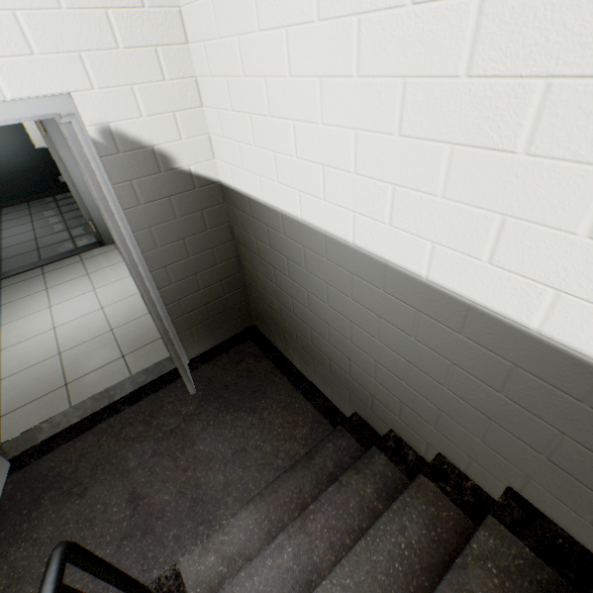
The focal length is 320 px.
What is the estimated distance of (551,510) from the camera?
49.0 inches

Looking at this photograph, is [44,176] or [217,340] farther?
[44,176]

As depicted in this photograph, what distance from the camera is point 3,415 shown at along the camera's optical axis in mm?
2749

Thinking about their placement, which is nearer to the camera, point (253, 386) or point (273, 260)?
point (273, 260)

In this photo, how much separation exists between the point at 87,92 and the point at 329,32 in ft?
4.68

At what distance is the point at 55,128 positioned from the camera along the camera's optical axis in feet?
13.3

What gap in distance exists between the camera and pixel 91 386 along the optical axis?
9.54 feet

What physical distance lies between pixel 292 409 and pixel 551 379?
1.86 meters

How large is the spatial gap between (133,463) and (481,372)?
7.76 ft

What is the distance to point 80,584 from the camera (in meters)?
1.81

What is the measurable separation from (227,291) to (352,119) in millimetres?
2055

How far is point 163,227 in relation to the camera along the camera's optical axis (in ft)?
7.65

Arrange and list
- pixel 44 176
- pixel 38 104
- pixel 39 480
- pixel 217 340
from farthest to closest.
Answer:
pixel 44 176 → pixel 217 340 → pixel 39 480 → pixel 38 104

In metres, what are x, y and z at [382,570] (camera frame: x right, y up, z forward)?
(0.36, -1.14, 1.33)

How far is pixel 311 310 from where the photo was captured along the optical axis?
2154 mm

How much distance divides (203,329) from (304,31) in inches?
94.4

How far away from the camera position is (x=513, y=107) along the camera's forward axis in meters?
0.78

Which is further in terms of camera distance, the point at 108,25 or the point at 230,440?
the point at 230,440

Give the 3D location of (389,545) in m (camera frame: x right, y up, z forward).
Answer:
(0.41, -1.09, 1.39)

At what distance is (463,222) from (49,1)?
2143mm

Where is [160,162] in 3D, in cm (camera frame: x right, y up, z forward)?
(-90, 90, 212)

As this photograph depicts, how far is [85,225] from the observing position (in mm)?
5874

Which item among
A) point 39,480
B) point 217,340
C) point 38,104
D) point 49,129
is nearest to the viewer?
point 38,104
